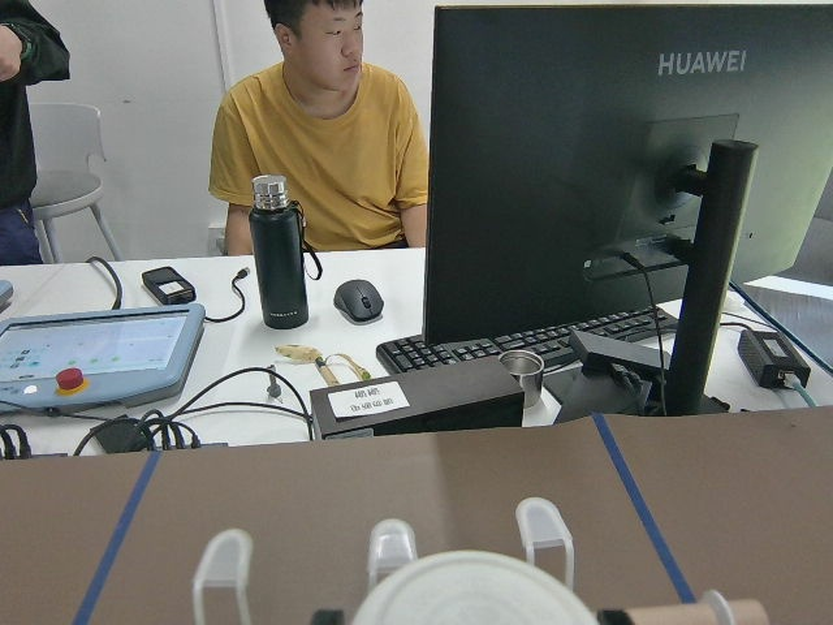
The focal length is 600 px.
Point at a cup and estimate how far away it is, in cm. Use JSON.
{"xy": [522, 363], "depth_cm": 75.6}
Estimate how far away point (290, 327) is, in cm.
92.6
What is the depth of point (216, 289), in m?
1.045
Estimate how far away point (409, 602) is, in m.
0.238
